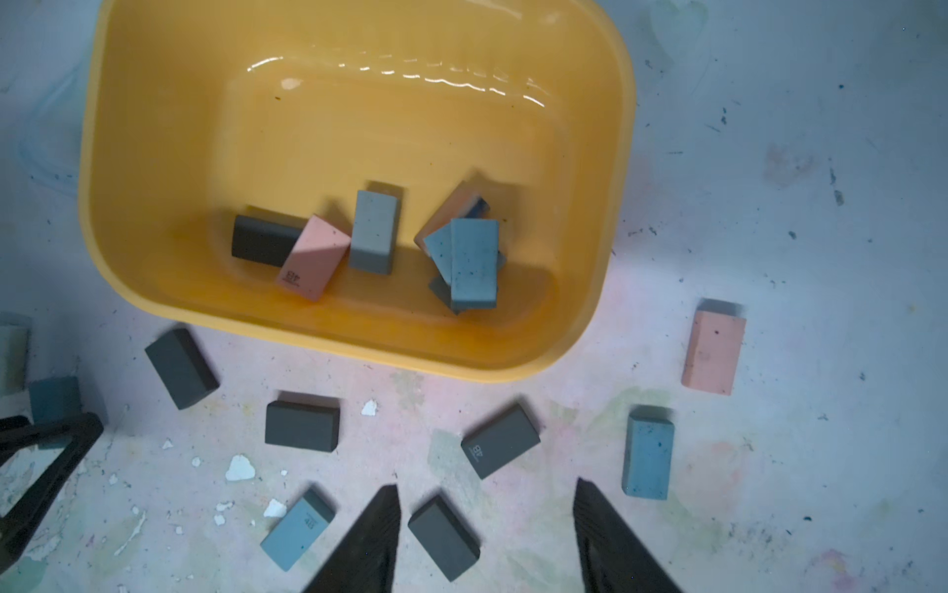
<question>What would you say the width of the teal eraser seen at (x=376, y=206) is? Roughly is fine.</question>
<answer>1 inch</answer>
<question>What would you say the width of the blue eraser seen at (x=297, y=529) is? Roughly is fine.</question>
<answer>1 inch</answer>
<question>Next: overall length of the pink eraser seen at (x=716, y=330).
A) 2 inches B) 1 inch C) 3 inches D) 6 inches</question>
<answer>A)</answer>
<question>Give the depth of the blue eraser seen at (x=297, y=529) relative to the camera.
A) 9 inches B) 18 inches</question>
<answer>A)</answer>
